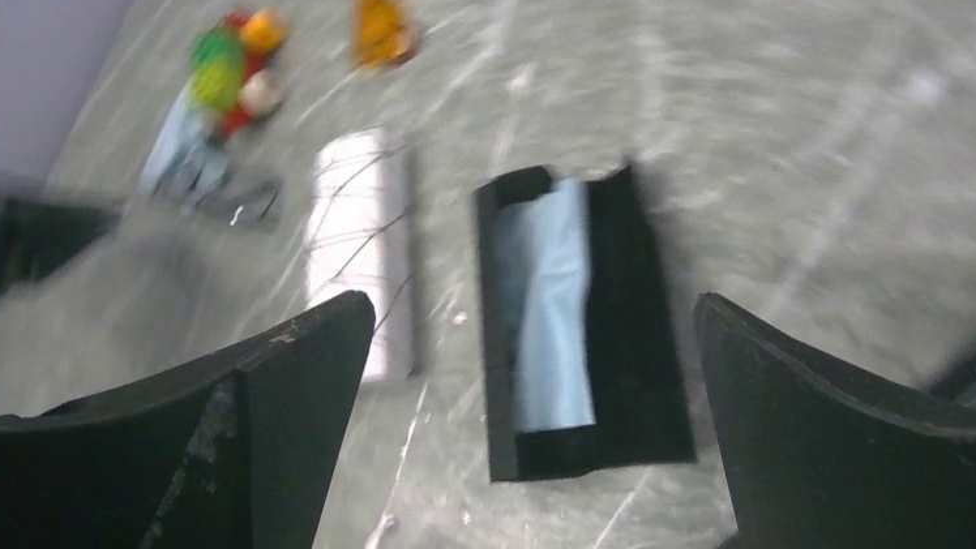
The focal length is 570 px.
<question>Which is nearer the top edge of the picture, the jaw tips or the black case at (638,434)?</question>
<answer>the jaw tips</answer>
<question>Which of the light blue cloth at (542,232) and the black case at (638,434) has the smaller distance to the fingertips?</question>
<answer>black case</answer>
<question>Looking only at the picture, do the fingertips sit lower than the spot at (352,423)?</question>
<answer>no</answer>
